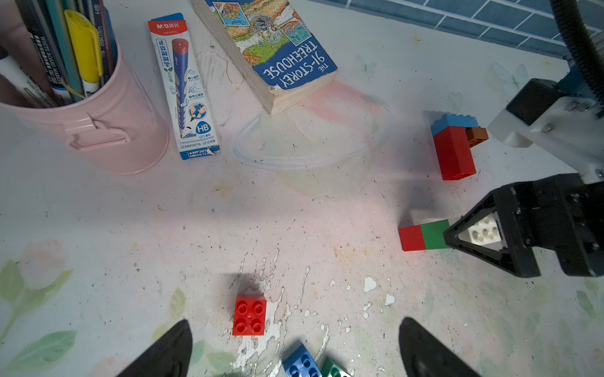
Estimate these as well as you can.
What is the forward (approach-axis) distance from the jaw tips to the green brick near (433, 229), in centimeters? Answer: In the gripper's forward direction, the gap from the tips to the green brick near (433, 229) measures 16.1 centimeters.
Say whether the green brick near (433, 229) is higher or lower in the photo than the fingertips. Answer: The green brick near (433, 229) is higher in the photo.
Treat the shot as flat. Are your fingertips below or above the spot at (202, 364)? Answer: In the shot, the fingertips are above the spot at (202, 364).
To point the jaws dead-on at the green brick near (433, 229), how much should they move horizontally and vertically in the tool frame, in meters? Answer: Aligning the claw with the green brick near (433, 229) in the tool frame takes 0.174 meters right and 0.062 meters down.
